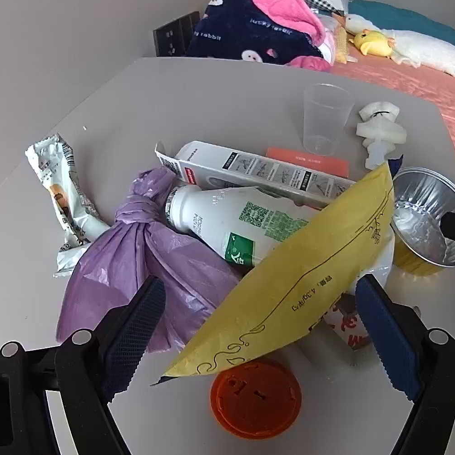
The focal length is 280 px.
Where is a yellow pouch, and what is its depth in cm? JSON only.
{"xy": [306, 281], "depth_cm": 11.2}
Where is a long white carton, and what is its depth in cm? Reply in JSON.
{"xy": [251, 170], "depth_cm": 19.6}
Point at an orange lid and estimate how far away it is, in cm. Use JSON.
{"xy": [256, 395], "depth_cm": 10.5}
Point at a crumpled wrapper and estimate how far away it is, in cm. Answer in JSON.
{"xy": [61, 190], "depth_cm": 18.3}
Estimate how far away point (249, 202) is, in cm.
15.7
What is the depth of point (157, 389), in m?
0.128
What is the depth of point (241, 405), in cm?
10.2
